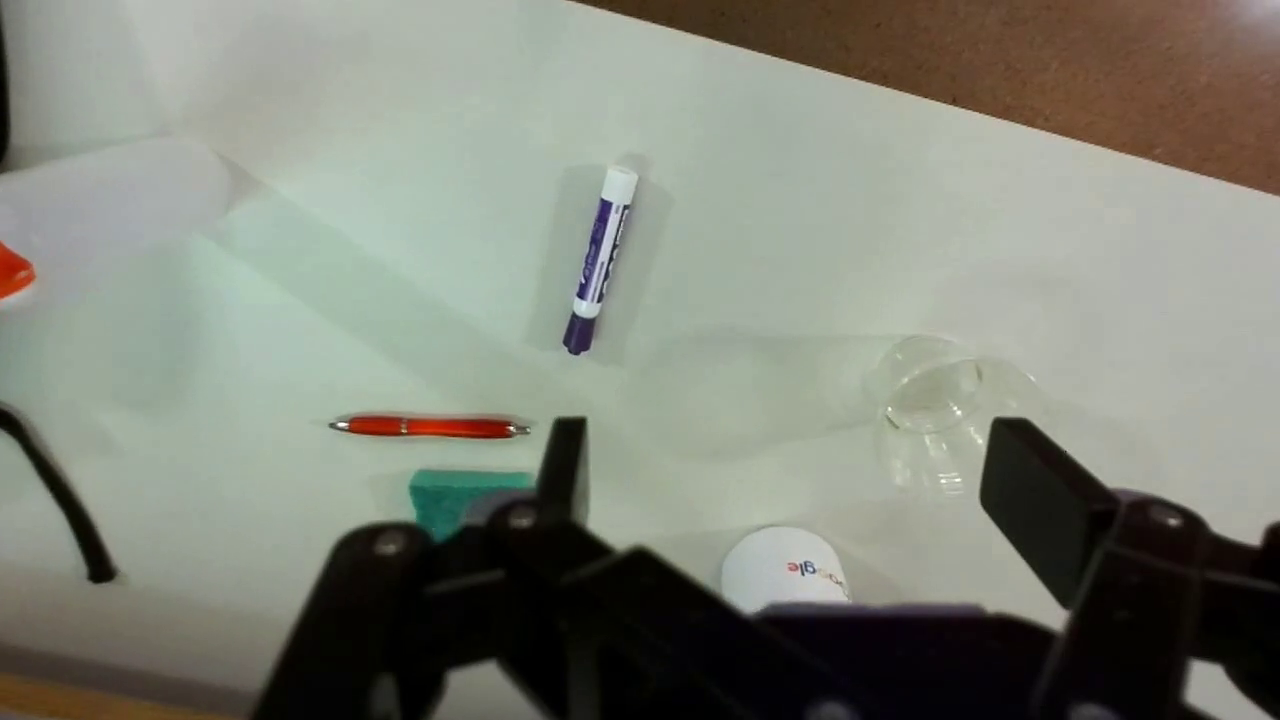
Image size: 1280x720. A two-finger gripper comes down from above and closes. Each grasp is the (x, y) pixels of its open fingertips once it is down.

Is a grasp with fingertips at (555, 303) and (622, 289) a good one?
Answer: Yes

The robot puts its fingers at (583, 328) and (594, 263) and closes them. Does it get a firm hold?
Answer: No

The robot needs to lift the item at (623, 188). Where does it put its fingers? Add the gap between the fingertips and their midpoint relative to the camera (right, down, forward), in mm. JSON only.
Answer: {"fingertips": [[569, 252], [628, 270]], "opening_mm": 37, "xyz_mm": [-28, -62, 446]}

